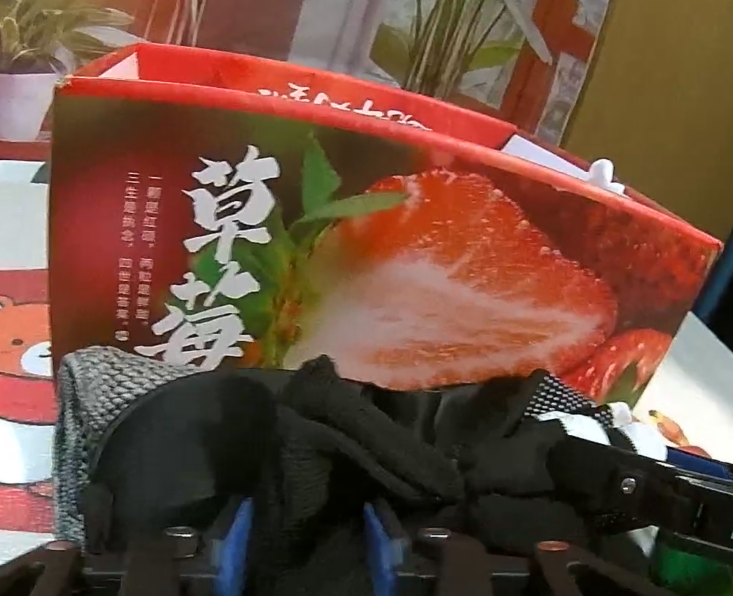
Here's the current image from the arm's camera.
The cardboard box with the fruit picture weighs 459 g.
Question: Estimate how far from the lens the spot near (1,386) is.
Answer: 20.7 centimeters

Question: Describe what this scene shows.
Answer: An open cardboard box with fruit artwork and Chinese writing stands on a table, with a pile of black and grey fabric items in front of it. Part of a cartoon bear is visible on the left, and there are potted plants in the background. Dark gripper parts with blue pieces are visible along the bottom edge.

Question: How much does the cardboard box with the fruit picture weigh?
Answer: 459 g

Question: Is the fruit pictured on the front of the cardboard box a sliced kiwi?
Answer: No, it's a strawberry.

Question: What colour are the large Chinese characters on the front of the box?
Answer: White

